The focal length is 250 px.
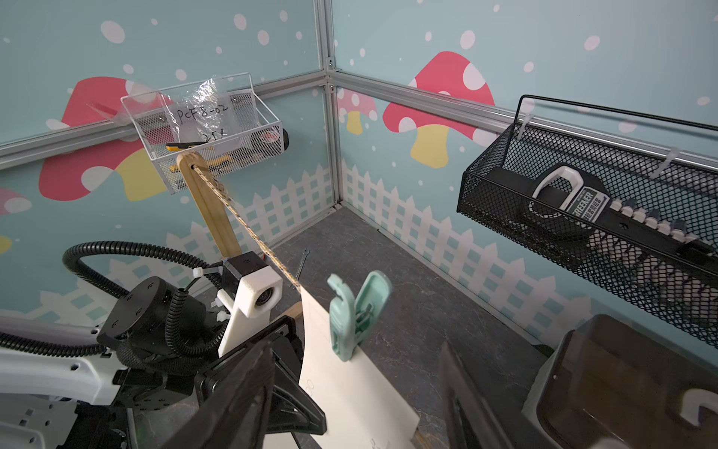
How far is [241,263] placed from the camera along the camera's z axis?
22.0cm

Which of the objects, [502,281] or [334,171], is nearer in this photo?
[502,281]

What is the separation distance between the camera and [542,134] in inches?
15.70

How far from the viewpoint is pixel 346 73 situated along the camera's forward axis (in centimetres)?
69.7

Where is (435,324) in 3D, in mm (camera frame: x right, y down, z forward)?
(200, 242, 612)

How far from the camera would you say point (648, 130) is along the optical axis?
337 millimetres

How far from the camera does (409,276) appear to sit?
71.2 centimetres

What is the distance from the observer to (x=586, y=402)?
314mm

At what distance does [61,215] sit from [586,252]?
0.886m

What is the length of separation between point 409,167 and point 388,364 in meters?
0.455

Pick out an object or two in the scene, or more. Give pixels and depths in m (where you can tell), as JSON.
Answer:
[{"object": "mint clothespin", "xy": [355, 314]}, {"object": "postcard", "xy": [349, 388], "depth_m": 0.166}]

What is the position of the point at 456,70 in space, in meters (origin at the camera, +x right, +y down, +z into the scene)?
(0.204, -0.270, 0.496)

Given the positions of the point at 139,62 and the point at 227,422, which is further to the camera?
the point at 139,62

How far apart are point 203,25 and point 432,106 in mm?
500

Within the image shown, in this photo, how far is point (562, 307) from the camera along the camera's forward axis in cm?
52.9

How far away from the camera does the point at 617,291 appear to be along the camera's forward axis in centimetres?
29.3

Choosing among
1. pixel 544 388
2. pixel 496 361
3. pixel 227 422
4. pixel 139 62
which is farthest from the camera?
pixel 496 361

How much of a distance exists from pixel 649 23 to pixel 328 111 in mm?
669
